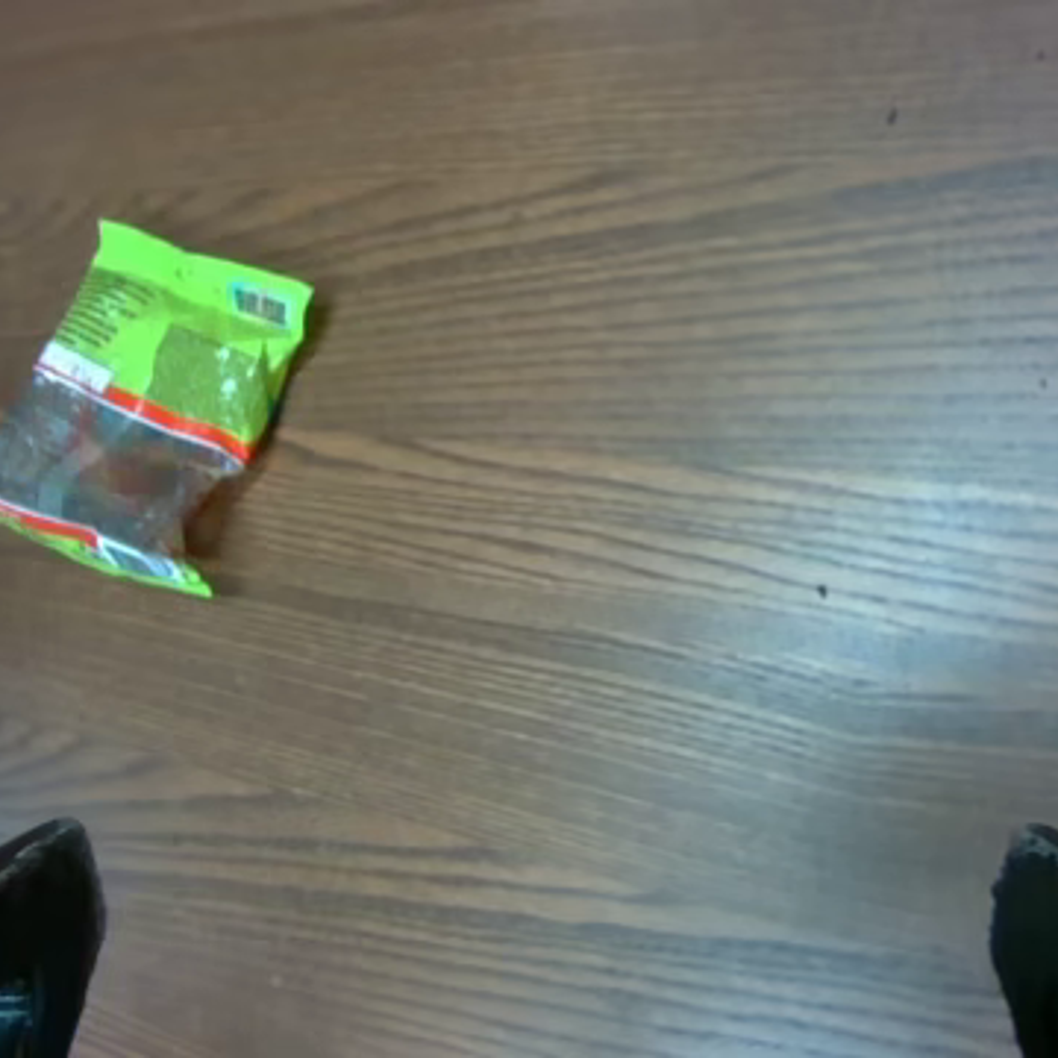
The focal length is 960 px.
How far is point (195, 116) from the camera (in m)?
0.496
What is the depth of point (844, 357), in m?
0.356
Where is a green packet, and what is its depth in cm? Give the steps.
Location: (133, 424)
Opposite edges: (82, 560), (193, 254)
Apparent span = √((193 − 82)² + (560 − 254)²) = 326 px
Physical span ≈ 15.5 cm
Depth = focal length × physical span / apparent span = 960 × 15.5 / 326 = 45.6 cm
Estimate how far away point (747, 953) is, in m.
0.346
